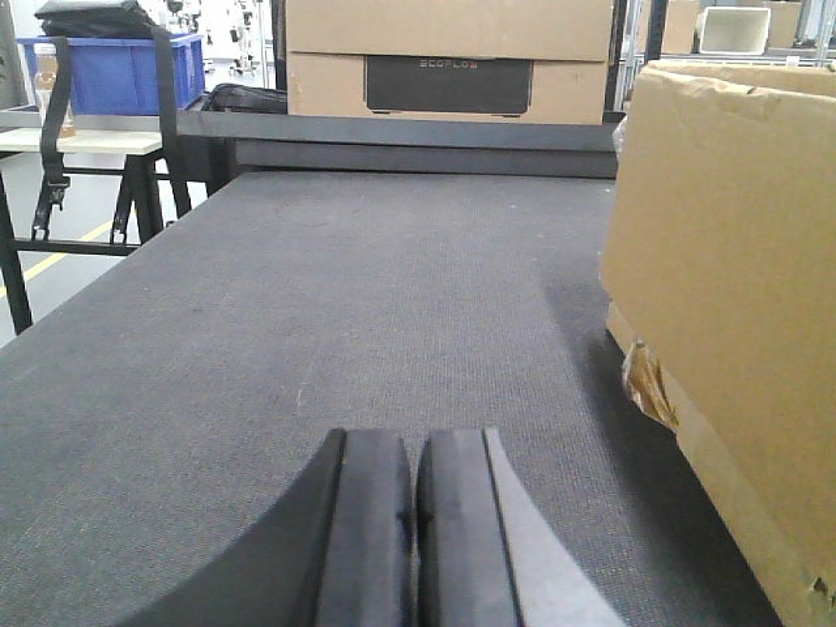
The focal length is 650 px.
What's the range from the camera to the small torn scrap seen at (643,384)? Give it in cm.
38.6 centimetres.
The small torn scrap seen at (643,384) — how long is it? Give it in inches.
1.8 inches.
